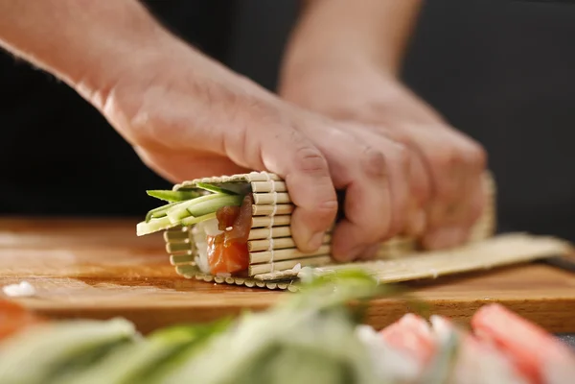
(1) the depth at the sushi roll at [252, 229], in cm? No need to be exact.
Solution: 44
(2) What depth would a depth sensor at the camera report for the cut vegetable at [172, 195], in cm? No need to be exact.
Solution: 45
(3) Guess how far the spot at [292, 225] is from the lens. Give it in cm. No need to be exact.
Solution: 45
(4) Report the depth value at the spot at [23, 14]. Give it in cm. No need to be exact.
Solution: 49
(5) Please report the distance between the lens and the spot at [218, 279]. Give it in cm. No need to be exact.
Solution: 44
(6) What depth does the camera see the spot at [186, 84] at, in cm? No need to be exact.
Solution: 48
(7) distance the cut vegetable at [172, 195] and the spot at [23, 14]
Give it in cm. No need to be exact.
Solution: 11
